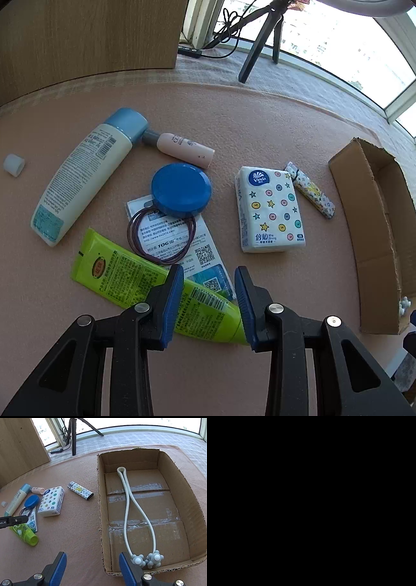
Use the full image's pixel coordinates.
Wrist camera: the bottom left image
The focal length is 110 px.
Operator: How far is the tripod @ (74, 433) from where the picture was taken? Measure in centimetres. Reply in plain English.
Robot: In camera coordinates, the tripod @ (74, 433) has a depth of 38.2cm.
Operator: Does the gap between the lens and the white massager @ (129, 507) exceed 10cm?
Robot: Yes.
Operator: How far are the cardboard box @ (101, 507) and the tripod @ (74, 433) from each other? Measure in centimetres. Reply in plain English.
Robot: Taking depth into account, the cardboard box @ (101, 507) and the tripod @ (74, 433) are 36.1cm apart.
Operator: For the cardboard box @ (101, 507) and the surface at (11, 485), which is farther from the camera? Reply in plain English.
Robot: Of the cardboard box @ (101, 507) and the surface at (11, 485), the one sitting further away is the surface at (11, 485).
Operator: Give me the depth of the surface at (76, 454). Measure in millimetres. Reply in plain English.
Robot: Measured from the camera, the surface at (76, 454) is 428mm away.
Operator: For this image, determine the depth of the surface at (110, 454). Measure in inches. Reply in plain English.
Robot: The surface at (110, 454) lies at roughly 10.6in from the camera.
